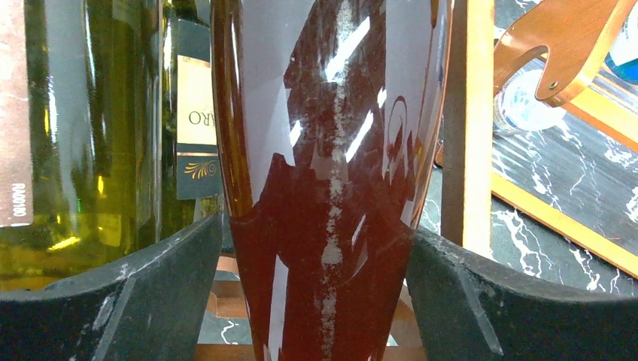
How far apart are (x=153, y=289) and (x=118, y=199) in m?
0.03

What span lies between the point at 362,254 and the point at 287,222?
0.02 metres

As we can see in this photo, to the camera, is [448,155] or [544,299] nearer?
[544,299]

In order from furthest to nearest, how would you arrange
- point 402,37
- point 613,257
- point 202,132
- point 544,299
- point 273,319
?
point 613,257, point 202,132, point 273,319, point 402,37, point 544,299

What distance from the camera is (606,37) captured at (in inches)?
8.40

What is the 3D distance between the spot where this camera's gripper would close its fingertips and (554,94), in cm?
20.4

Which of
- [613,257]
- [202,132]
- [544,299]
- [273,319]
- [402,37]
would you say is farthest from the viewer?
[613,257]

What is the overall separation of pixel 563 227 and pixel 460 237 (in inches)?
12.88

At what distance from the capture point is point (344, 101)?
0.08m

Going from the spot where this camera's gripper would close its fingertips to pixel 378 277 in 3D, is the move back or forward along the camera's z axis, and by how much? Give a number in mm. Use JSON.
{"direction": "back", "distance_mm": 49}

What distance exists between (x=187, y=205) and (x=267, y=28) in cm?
14.2

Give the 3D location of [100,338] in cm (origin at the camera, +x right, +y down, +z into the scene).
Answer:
(-4.4, 3.2, 6.6)

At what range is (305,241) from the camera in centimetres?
9.2

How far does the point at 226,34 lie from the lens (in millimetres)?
86

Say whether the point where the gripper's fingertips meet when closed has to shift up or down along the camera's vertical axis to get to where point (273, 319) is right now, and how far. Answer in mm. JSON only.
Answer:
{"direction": "down", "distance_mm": 26}

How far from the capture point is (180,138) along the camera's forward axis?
18.5 cm

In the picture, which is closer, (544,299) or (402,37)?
(544,299)

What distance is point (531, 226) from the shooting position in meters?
0.39

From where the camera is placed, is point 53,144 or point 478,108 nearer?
point 53,144

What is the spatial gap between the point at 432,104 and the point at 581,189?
0.42 metres

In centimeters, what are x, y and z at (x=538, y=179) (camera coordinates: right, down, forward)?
(27.2, -0.5, 38.8)

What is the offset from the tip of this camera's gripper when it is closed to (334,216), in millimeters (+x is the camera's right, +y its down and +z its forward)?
(8, -9, -59)

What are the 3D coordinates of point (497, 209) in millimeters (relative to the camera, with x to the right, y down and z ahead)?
(221, 31, 387)

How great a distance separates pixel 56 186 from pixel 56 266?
2.4 cm

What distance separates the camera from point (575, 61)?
0.22m

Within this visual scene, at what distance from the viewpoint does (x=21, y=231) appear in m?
0.08

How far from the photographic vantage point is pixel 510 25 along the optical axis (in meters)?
0.39
